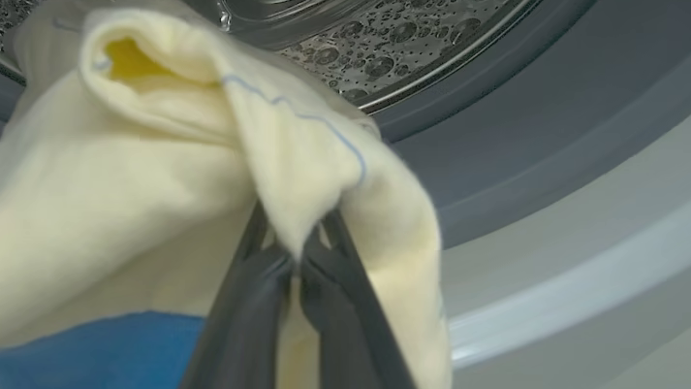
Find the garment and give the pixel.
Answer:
(140, 173)

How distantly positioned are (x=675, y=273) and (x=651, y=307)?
2.6cm

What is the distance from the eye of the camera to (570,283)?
0.786 ft

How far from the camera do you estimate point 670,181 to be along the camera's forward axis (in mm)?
210

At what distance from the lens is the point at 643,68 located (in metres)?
0.176

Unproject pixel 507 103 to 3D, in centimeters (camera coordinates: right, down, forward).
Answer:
(6.4, -3.7, 19.3)

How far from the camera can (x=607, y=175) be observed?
0.203 meters

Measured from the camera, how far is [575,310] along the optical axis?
242 mm

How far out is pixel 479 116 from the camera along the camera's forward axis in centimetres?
19.8

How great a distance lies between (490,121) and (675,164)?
0.080 metres

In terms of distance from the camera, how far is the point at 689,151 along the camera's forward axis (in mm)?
202

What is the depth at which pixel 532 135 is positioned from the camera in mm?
183

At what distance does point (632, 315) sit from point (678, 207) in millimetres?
69

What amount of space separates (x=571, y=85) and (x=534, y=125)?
0.020 m

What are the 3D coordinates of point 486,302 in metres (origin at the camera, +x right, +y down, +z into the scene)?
(0.070, 0.053, 0.249)
